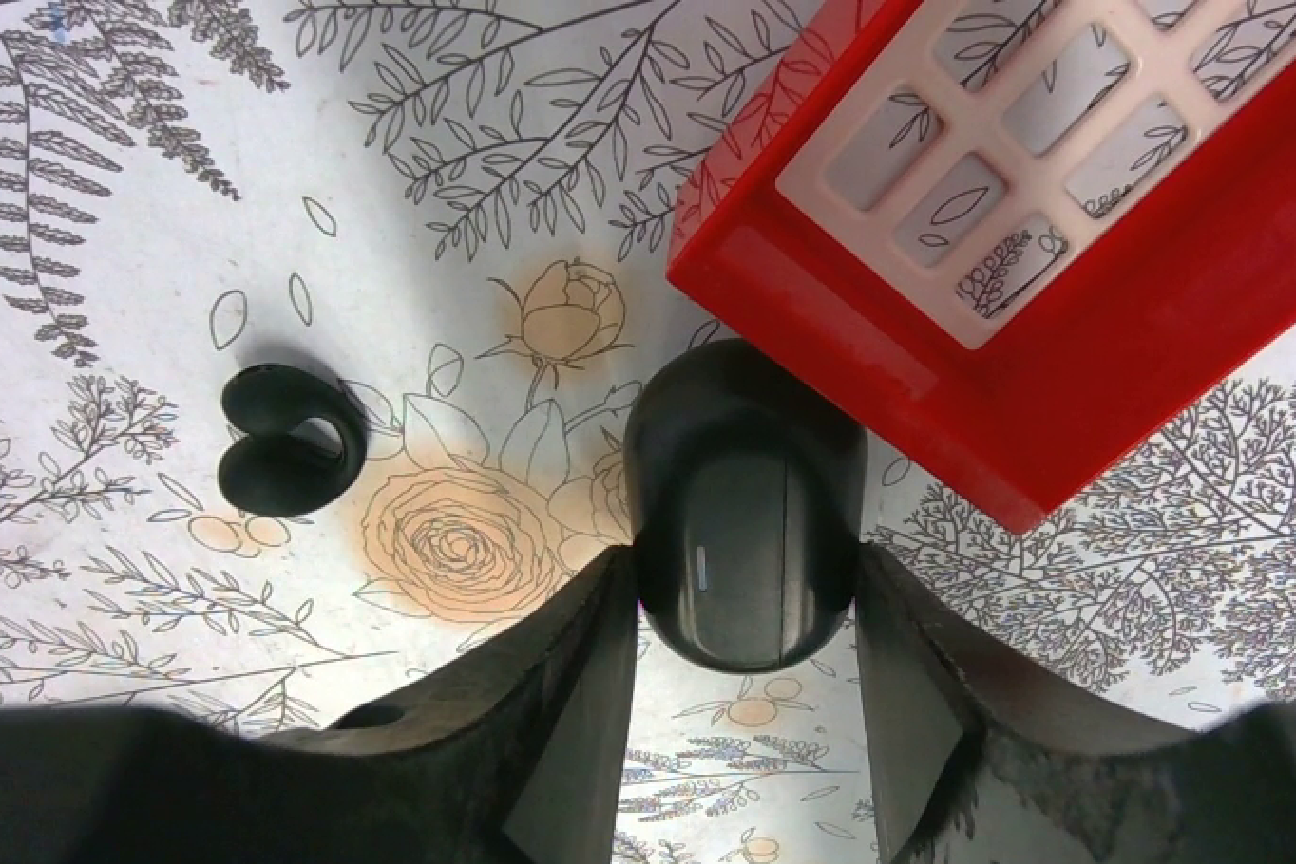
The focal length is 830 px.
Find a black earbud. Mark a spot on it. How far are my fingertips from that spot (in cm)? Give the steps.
Where the fingertips would meet: at (746, 566), depth ~ 14.9 cm
Black earbud: at (282, 475), depth ~ 13.9 cm
Forward = object depth - fingertip depth = 13.9 - 14.9 = -1.0 cm
Right of the fingertips ~ -7.9 cm
Down from the fingertips ~ -1.6 cm
Straight-line distance = sqrt(forward**2 + right**2 + down**2) = sqrt((-1.0)**2 + (-7.9)**2 + (-1.6)**2) = 8.1 cm
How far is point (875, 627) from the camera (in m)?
0.124
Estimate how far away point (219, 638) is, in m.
0.176
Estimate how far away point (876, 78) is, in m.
0.112
